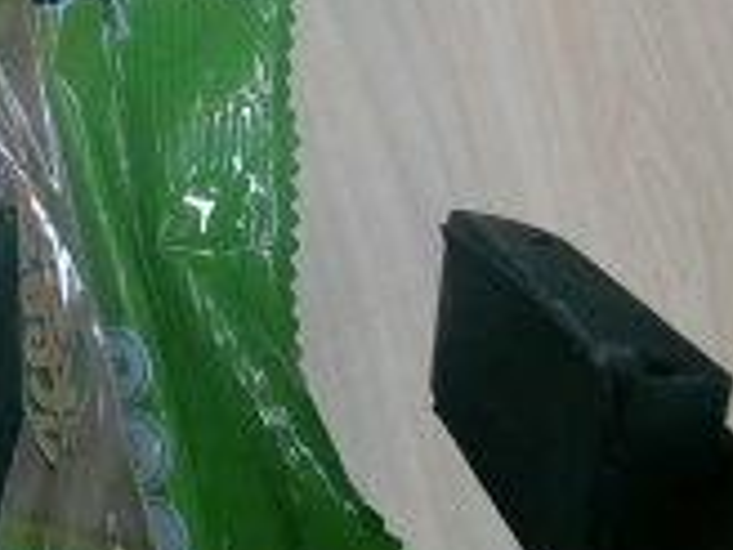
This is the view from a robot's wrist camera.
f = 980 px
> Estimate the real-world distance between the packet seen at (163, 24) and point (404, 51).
18.0 centimetres or so.
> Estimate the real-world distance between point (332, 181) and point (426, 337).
4.9 centimetres or so.
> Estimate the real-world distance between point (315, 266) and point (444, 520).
7.5 centimetres or so.
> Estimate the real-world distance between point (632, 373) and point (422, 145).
20.8 centimetres or so.
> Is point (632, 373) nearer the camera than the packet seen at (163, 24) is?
Yes.
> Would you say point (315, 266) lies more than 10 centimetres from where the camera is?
Yes.
